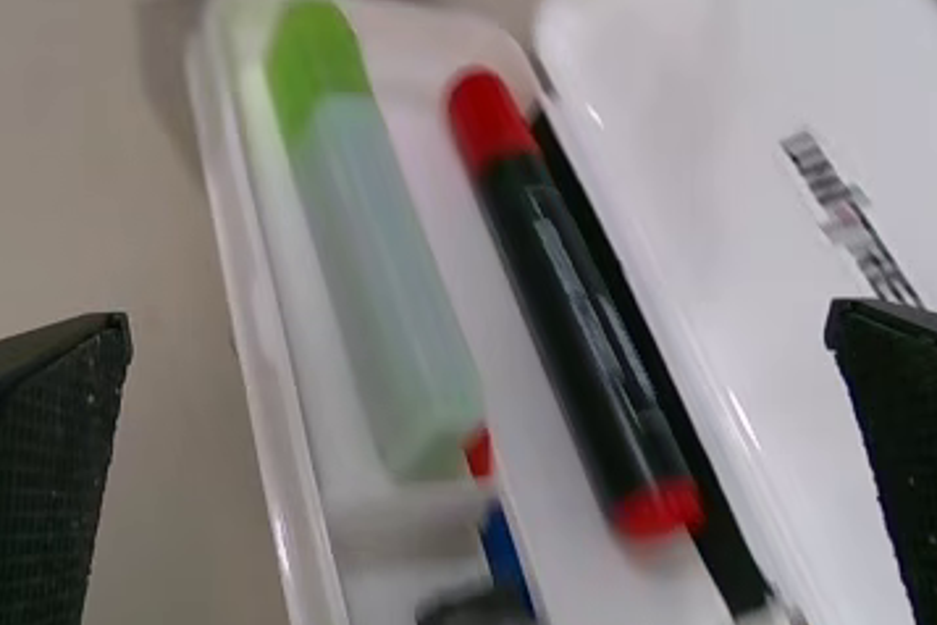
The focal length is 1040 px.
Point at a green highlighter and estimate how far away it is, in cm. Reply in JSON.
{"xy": [410, 363], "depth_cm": 19.1}
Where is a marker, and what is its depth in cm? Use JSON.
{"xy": [628, 445], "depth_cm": 19.7}
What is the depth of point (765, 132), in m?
0.224
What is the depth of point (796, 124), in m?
0.219
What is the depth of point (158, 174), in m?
0.224
